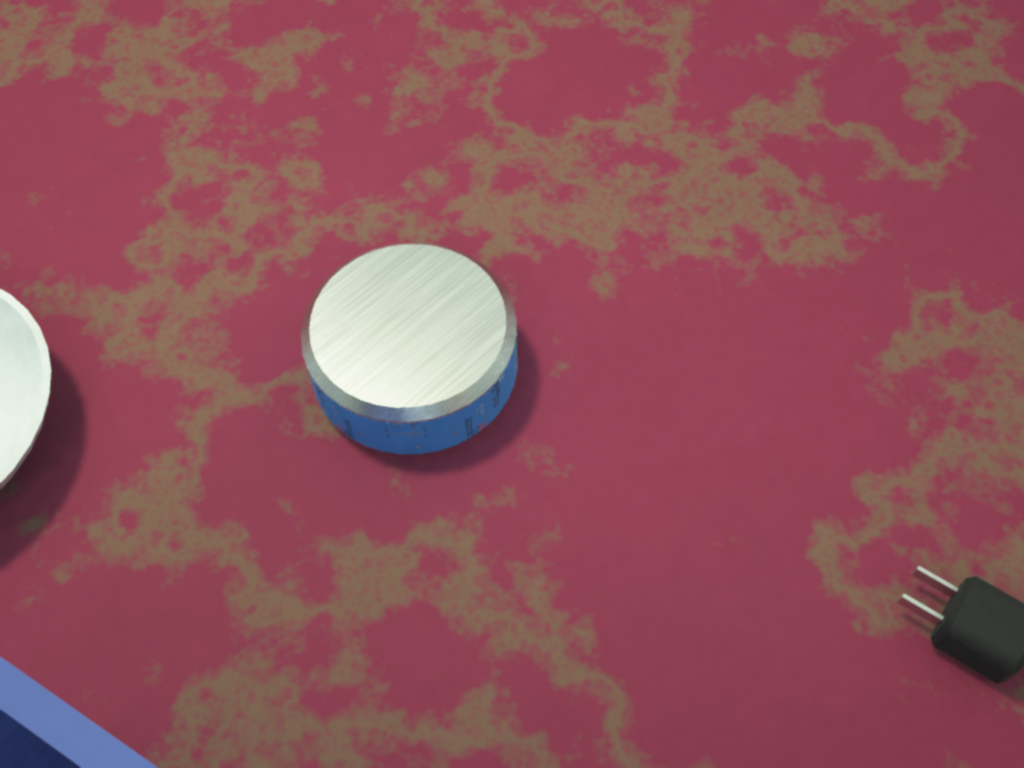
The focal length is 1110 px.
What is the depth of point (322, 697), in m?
0.39
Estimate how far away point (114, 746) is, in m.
0.22
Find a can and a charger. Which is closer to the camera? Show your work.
Can: pixel (411, 348), depth ≈ 42.8 cm
Charger: pixel (975, 625), depth ≈ 38.1 cm
Depths: 38.1 < 42.8
Closer to the camera: charger
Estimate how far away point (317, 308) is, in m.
0.44
